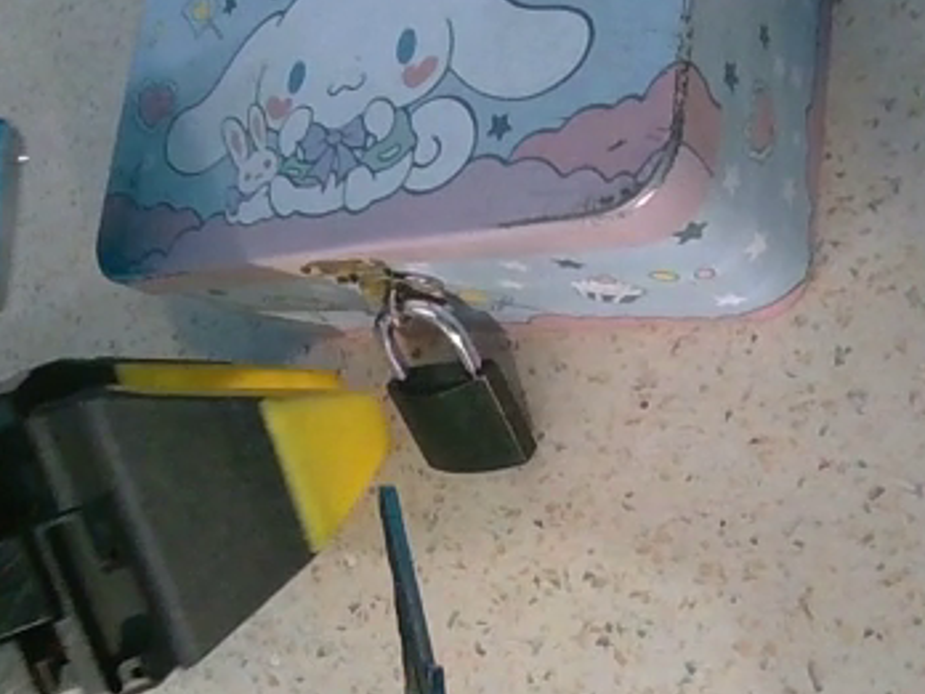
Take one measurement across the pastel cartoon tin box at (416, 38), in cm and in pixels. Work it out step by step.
Real size ≈ 17.9 cm
Endpoints: (139, 38), (822, 38)
Size in the image = 822 − 139 = 683 px
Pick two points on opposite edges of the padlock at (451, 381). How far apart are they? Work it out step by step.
Real size ≈ 2.6 cm
Endpoints: (400, 410), (488, 360)
Size in the image = √((488 − 400)² + (410 − 360)²) = 101 px
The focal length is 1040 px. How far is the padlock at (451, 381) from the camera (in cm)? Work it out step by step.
Distance from the camera = focal length × real size / size in the image = 1040 × 2.6 / 101 = 26.8 cm
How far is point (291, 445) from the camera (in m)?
0.220
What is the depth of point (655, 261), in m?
0.205
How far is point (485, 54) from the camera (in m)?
0.209
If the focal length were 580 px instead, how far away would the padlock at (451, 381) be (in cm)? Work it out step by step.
Distance from the camera = focal length × real size / size in the image = 580 × 2.6 / 101 = 14.9 cm
